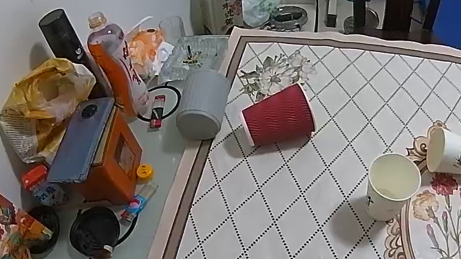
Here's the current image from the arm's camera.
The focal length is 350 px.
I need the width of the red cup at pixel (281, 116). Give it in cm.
About 7.6 cm
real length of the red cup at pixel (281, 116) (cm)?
About 11.2 cm
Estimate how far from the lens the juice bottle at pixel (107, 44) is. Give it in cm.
About 54.8 cm
